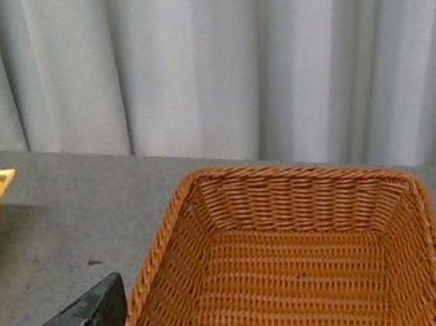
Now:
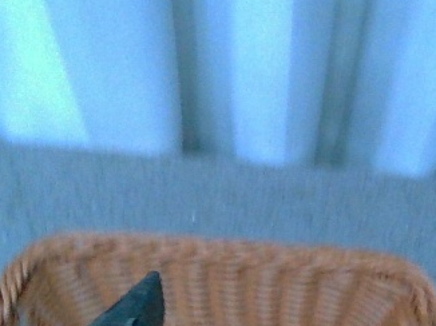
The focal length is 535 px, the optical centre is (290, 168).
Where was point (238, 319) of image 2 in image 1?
[307, 216]
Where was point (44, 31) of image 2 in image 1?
[188, 73]
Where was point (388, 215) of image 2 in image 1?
hidden
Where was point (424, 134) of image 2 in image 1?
[415, 134]
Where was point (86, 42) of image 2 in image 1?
[214, 76]
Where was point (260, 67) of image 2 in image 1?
[311, 90]
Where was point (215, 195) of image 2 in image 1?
hidden
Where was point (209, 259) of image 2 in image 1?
[290, 174]
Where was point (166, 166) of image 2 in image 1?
[251, 164]
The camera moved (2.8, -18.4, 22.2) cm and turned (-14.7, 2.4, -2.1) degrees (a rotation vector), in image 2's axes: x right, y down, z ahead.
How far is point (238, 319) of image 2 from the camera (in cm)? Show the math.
Match in image 1: (307, 216)
Lens distortion: small
With the camera's turn undone = (307, 216) rotated by (14.7, -2.4, 2.1) degrees = (285, 78)
Parallax in y = 78 − 319 = -241 px
Pixels from centre = 78 − 168 = -90 px
Depth = (focal length × move down − pixels from centre × move ahead) ÷ parallax = (535 × (-18.4) − (-90) × 22.2) ÷ (-241) = (-9844 − (-1998)) ÷ (-241) = -7846 ÷ (-241) = 32.6 cm
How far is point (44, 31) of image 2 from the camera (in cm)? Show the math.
Match in image 1: (188, 73)
Lens distortion: small
With the camera's turn undone = (188, 73) rotated by (14.7, -2.4, 2.1) degrees = (161, -85)
Parallax in x = 161 − 44 = 117 px
Pixels from centre = 161 − 290 = -129 px
Depth = (focal length × move right − pixels from centre × move ahead) ÷ parallax = (535 × 2.8 − (-129) × 22.2) ÷ 117 = (1498 − (-2863.8)) ÷ 117 = 4361.8 ÷ 117 = 37.3 cm
